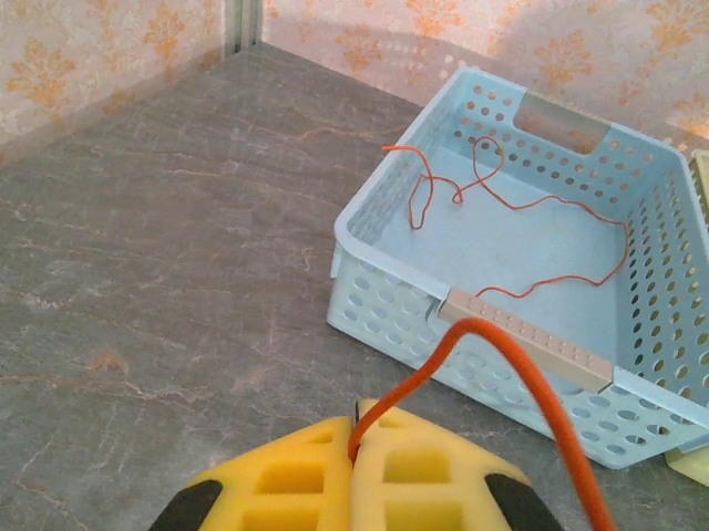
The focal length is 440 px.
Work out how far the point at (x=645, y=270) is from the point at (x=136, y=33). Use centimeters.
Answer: 48.9 cm
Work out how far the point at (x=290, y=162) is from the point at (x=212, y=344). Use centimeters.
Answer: 19.5 cm
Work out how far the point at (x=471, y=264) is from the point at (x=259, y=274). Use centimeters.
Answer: 16.3 cm
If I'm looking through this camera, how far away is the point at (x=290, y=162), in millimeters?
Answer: 387 mm
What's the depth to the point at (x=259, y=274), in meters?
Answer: 0.295 m
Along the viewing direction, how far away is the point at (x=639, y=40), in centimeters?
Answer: 40.0 cm
